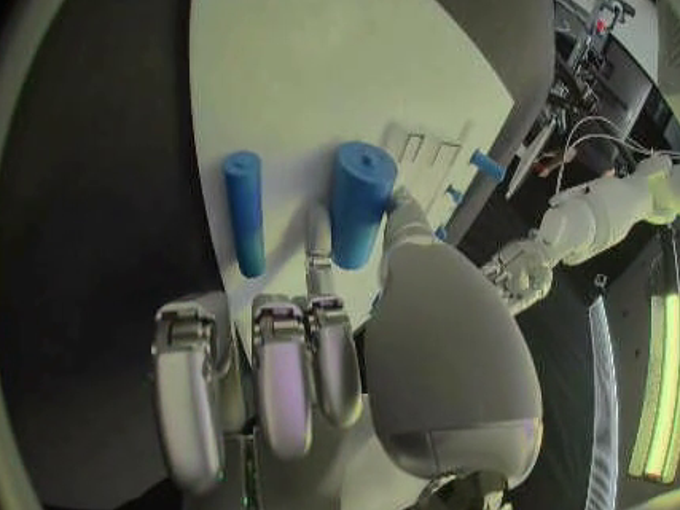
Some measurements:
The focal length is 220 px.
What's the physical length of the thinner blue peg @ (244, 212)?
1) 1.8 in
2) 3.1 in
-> 1
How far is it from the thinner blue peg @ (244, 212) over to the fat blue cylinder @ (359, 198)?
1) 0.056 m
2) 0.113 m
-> 1
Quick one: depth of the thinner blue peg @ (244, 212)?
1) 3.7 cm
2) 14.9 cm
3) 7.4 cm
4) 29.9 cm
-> 3
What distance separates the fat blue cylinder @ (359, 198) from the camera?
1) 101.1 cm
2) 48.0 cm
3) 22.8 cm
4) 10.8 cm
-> 4
